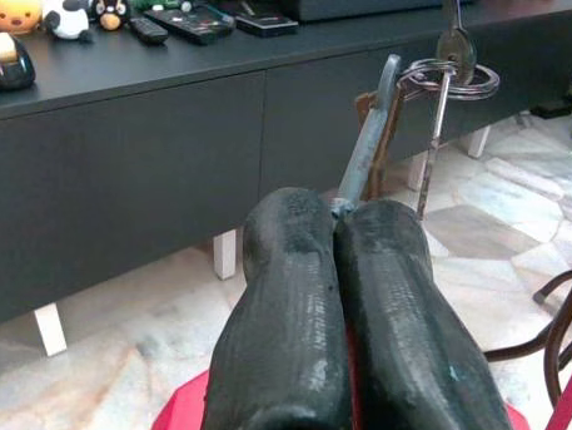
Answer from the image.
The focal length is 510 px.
Prompt: the depth at pixel <31, 52>? I need it in millimeters. Roughly is fine.
Response: 775

Prompt: Compute the depth of pixel <551, 232> in camera coordinates. I need it in millimeters. Roughly is fine.
Response: 1418

Prompt: what depth is pixel <76, 114> at
I need it in millimeters. Roughly is fine.
Response: 674

Prompt: Order pixel <502, 206> and pixel <500, 267> by distance to the camera: which is closest?
Response: pixel <500, 267>

